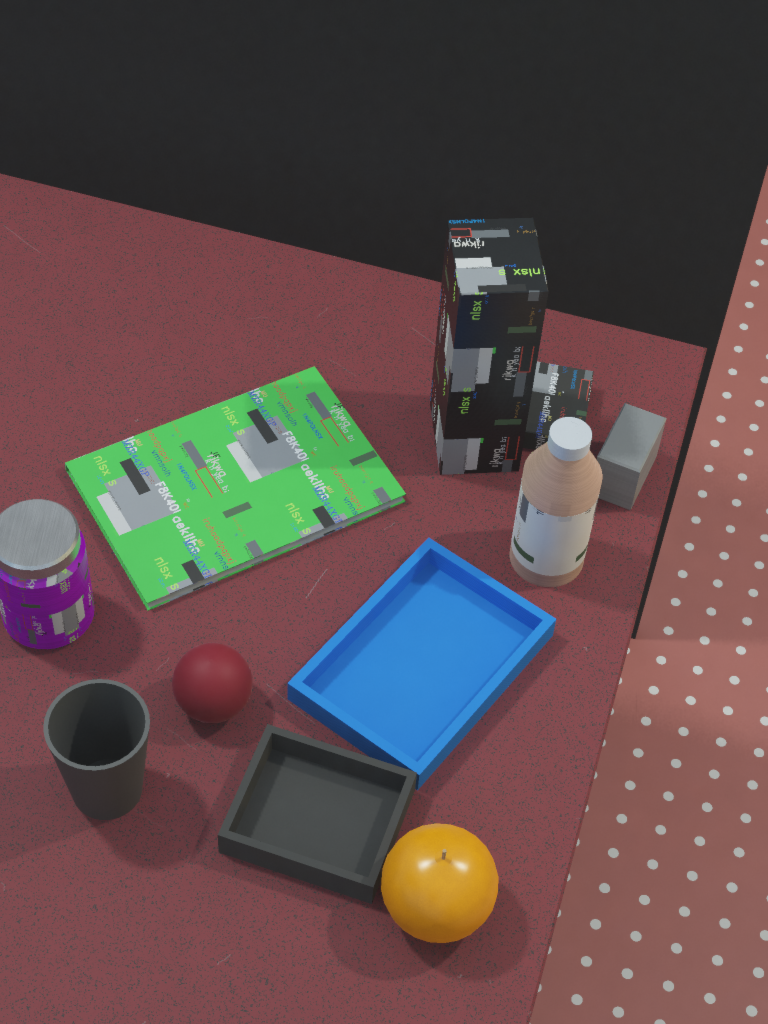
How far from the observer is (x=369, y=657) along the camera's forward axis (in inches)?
51.70

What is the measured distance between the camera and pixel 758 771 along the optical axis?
2060 mm

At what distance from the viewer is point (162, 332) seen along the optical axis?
4.940 feet

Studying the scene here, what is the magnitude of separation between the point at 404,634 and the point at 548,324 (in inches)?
13.66

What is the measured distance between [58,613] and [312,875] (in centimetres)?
26.2

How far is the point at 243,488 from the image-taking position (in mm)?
1395

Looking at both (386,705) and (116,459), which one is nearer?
(386,705)

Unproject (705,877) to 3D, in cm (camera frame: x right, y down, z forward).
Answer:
(35.4, 40.3, 197.5)

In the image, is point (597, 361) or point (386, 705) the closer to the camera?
point (386, 705)

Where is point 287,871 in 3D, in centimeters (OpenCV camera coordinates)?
(-6.5, 24.1, 120.2)

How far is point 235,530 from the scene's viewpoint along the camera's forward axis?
137.0 centimetres

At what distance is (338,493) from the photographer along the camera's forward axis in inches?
54.96

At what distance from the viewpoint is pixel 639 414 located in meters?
1.407

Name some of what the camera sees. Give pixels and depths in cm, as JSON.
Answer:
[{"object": "ball", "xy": [212, 682], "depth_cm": 123.6}, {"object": "jar", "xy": [43, 575], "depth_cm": 123.6}]

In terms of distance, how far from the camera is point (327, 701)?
4.155 ft

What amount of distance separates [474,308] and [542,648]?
257 mm

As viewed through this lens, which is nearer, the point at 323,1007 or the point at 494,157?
the point at 323,1007

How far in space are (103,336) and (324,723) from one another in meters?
0.418
